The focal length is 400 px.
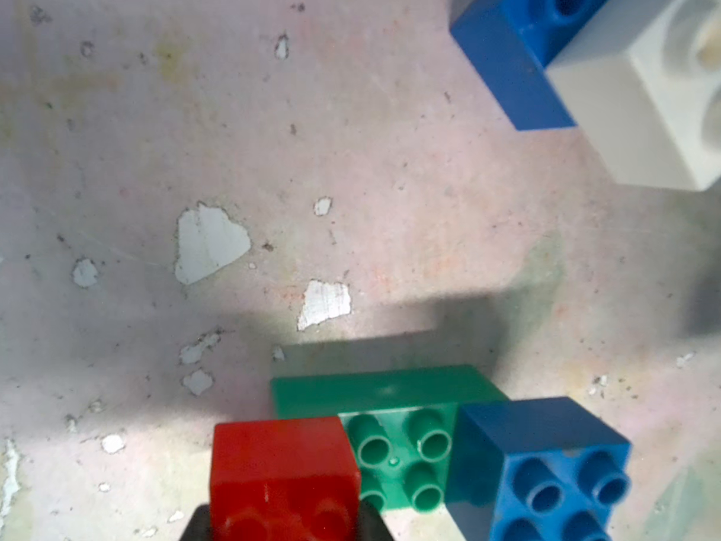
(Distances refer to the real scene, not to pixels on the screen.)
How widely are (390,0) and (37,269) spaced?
0.332 ft

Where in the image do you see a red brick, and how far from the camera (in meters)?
(281,468), 0.079 meters

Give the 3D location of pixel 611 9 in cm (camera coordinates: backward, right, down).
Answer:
(-8.5, 4.5, -4.5)

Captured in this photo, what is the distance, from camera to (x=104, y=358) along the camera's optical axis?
0.093 meters

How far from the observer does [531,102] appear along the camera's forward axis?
0.100m

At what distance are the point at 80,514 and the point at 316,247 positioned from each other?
10.1 cm

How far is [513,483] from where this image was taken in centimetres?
9.6

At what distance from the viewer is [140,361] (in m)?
0.097

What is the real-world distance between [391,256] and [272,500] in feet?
0.206

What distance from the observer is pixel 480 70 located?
4.07 inches

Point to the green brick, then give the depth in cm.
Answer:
[398, 448], 10.7 cm

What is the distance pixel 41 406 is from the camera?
91 millimetres

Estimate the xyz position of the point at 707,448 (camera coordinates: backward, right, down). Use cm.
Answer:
(-17.3, 12.5, 6.2)

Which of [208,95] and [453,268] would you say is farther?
[453,268]

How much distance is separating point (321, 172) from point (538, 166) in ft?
0.193

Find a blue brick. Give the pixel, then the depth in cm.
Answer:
(540, 479), 9.4 cm

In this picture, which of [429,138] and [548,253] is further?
[548,253]

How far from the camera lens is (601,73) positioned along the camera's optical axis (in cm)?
8.1

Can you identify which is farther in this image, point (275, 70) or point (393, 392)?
point (393, 392)

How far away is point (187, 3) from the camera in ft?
0.263
